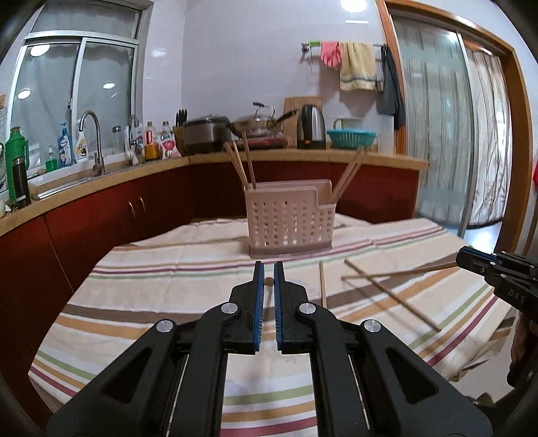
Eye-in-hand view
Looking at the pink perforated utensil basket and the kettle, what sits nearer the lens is the pink perforated utensil basket.
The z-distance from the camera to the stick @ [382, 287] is 30.7 cm.
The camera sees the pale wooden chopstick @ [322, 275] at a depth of 36.1 cm.
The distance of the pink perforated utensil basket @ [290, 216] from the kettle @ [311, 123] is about 66.9 cm.
